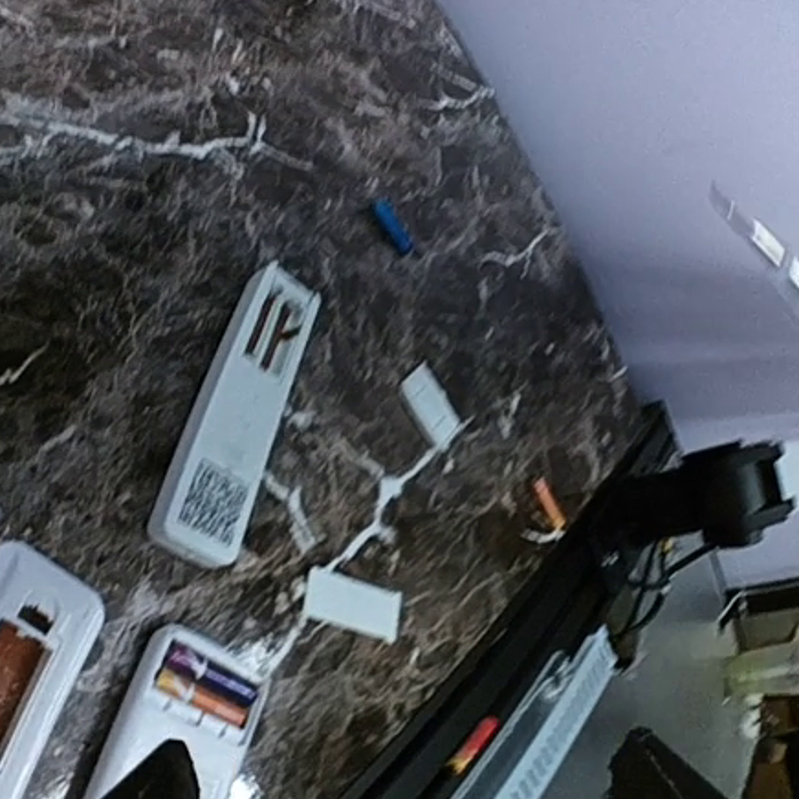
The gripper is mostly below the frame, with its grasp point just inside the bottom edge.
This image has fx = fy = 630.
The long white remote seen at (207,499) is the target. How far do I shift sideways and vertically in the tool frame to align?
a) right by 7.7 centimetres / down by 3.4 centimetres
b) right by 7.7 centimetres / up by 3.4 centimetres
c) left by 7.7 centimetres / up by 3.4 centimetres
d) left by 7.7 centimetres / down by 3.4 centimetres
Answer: d)
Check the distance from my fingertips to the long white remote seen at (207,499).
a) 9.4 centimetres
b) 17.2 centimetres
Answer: b)
